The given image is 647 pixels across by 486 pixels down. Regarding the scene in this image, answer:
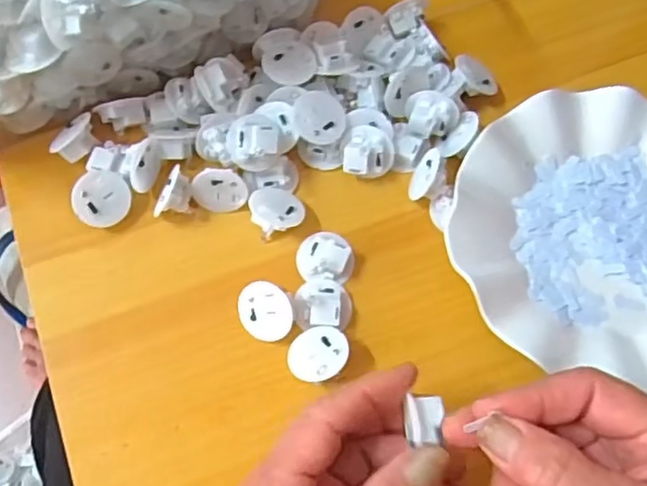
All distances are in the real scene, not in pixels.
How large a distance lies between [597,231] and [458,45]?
15.4 cm

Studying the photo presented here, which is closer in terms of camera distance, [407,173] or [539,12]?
[407,173]

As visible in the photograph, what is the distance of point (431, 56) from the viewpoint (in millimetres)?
418

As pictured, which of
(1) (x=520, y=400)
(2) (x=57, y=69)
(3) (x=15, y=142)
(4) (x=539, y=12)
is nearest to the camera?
(1) (x=520, y=400)

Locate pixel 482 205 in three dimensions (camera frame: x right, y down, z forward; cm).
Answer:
(9.2, -2.2, 39.1)

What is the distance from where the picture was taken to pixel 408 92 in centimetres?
40.4

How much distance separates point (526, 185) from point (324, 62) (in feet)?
0.471

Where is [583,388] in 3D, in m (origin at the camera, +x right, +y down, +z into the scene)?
(0.102, 0.057, 0.271)

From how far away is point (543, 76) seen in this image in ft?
1.480

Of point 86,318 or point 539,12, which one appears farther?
point 539,12

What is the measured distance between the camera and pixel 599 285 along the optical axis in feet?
1.285

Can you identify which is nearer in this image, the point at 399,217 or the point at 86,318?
the point at 86,318

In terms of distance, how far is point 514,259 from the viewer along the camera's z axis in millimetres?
392

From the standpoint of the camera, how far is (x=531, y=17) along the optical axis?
0.465m

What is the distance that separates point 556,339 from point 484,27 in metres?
0.218

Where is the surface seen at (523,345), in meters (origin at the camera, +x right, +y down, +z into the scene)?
(0.105, 0.054, 0.360)

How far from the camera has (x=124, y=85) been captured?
40.0cm

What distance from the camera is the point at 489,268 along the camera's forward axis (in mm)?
381

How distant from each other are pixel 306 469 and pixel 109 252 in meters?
0.181

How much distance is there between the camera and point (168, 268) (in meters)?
0.382

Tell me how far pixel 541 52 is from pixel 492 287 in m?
0.184

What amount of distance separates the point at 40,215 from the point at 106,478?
0.157 meters

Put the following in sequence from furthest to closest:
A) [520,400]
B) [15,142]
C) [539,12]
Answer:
[539,12], [15,142], [520,400]
